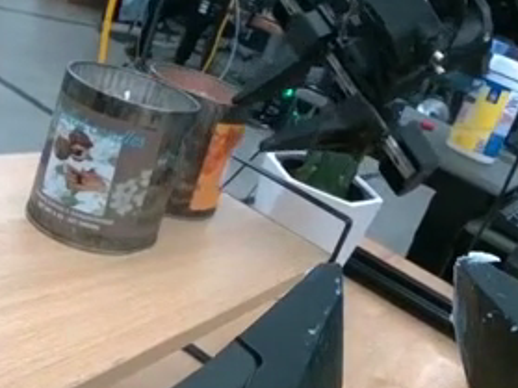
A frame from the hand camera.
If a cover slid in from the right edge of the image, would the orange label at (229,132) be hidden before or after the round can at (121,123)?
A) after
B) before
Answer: B
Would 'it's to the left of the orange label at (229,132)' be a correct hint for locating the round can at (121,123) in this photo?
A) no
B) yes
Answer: B
